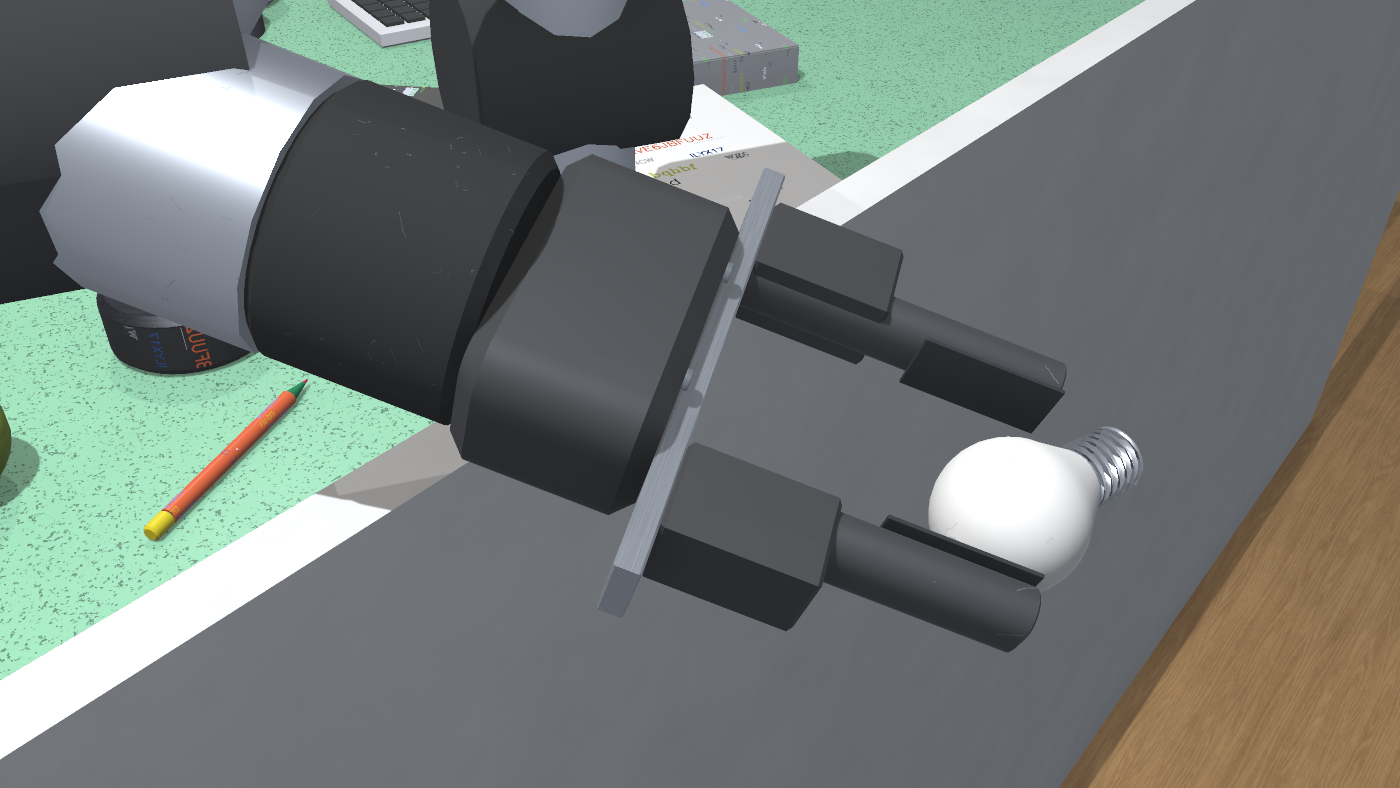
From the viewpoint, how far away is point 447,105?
1.854 ft

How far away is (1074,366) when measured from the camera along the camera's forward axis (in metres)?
0.722

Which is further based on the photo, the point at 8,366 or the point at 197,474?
the point at 8,366

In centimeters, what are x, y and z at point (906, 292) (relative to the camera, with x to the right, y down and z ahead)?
(8.4, -4.1, 49.3)

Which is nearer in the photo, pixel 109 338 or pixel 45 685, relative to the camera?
pixel 45 685

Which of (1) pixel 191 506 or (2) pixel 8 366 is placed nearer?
(1) pixel 191 506

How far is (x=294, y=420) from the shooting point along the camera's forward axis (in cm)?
59.4

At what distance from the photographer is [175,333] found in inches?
23.90

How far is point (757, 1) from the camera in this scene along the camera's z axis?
44.39 inches

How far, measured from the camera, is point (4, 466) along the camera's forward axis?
542 mm

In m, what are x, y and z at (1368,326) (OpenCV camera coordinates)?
(1.114, -0.112, 2.020)

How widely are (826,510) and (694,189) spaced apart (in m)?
0.533

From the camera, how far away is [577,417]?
0.246 meters

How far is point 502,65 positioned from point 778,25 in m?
0.626

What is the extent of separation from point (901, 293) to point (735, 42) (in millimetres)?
519

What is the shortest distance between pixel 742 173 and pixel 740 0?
1.354ft

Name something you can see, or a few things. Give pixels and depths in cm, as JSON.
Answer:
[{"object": "pen", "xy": [221, 464], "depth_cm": 55.5}]

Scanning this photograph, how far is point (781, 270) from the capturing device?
0.291m
